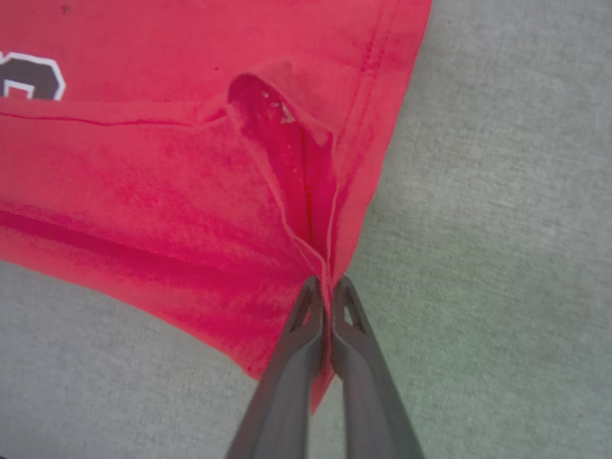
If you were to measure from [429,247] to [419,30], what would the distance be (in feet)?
0.274

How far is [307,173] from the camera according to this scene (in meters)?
0.116

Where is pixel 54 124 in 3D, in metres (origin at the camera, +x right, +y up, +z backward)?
(-0.110, 0.046, -0.139)

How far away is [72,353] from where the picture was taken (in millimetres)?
150

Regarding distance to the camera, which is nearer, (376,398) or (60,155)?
(376,398)

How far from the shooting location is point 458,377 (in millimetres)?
120

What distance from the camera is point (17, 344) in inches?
6.19

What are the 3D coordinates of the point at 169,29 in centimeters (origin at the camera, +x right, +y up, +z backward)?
(-5.7, 8.4, -13.3)

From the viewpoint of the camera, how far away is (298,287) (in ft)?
0.398

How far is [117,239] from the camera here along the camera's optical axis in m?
0.137

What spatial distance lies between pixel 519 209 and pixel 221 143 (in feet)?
0.389

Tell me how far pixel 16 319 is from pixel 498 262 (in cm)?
22.1

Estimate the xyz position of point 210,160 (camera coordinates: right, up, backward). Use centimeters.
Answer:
(-3.8, 2.7, -12.7)

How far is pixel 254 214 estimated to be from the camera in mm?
124

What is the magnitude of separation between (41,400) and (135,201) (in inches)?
4.71

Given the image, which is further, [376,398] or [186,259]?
[186,259]

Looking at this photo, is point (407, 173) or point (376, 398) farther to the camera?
point (407, 173)

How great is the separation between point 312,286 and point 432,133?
7.7 centimetres

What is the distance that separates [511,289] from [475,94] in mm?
77

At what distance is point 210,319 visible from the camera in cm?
12.8

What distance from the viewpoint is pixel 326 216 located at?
0.364 feet
